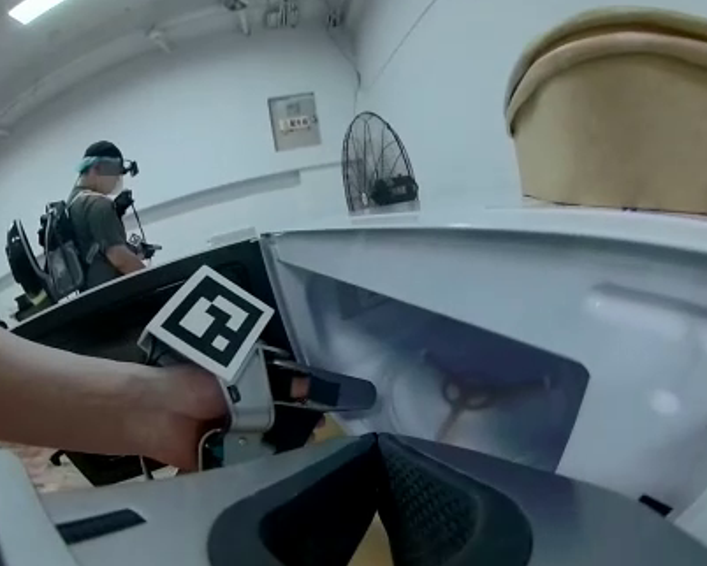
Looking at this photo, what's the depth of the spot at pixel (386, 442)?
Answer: approximately 9.1 centimeters
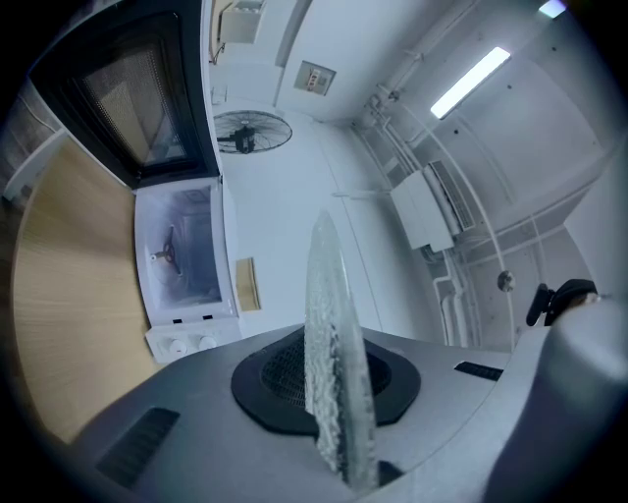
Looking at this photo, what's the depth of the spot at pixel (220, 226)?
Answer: approximately 30.5 centimeters
